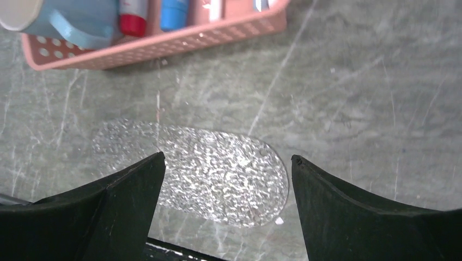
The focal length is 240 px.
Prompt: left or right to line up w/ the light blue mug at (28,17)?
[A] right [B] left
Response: [B] left

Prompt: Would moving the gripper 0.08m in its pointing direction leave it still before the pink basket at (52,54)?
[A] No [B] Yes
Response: [B] Yes

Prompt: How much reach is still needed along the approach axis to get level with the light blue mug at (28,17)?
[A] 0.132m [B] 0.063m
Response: [A] 0.132m

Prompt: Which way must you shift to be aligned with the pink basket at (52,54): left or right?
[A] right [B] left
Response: [B] left

